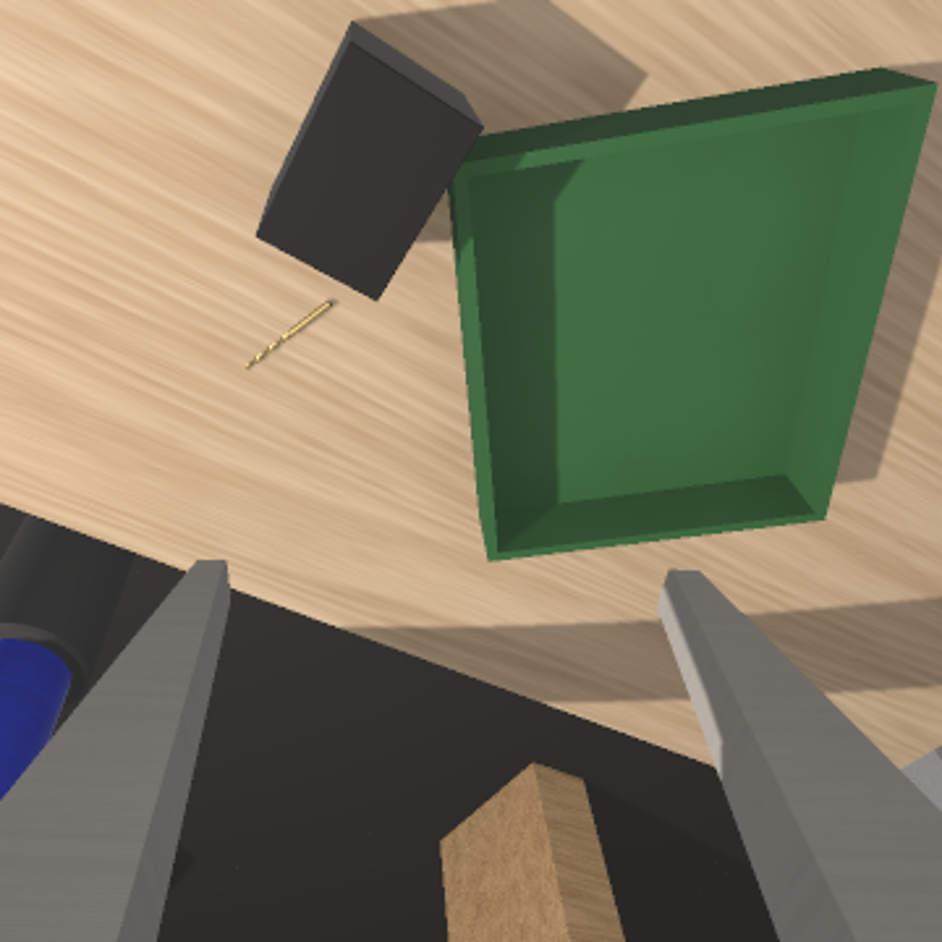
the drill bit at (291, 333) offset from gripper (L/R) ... left: 55 mm
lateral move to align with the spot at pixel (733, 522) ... right: 183 mm
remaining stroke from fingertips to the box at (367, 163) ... 206 mm
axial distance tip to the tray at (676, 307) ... 274 mm
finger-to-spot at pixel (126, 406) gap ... 335 mm
